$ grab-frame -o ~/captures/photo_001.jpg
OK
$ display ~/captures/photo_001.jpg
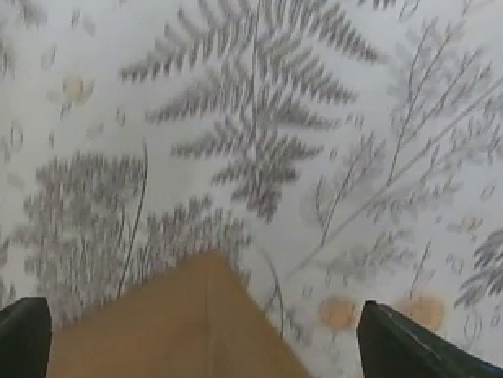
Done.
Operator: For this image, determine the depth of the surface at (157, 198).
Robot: around 0.272 meters
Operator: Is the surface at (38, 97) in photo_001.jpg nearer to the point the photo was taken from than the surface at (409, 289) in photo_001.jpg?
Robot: yes
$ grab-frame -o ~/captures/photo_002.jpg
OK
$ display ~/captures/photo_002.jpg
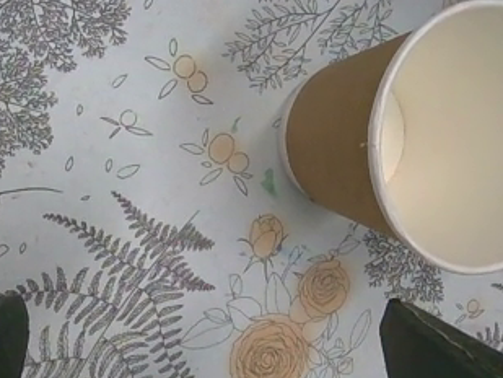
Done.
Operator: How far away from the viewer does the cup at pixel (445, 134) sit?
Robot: around 0.285 meters
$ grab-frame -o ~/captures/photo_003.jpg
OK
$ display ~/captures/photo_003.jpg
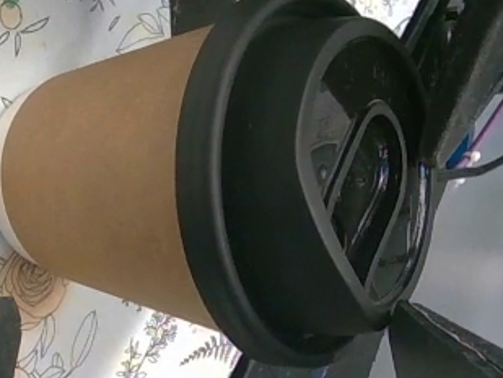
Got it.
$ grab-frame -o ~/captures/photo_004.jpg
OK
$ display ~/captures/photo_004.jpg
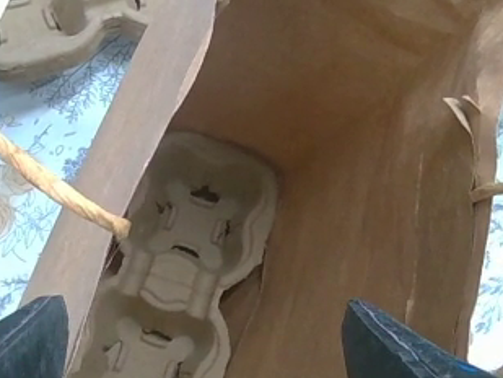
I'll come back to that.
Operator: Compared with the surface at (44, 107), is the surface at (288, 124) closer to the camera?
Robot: yes
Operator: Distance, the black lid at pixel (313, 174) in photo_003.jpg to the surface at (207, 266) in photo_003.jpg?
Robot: around 0.026 meters
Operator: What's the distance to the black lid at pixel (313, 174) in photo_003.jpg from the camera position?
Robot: around 0.121 meters
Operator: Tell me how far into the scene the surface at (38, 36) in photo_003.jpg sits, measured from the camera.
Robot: around 0.199 meters
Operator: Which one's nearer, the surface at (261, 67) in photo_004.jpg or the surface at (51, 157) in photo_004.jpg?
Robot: the surface at (261, 67) in photo_004.jpg
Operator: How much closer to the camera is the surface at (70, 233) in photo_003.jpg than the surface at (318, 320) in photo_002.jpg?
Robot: 0.143 meters
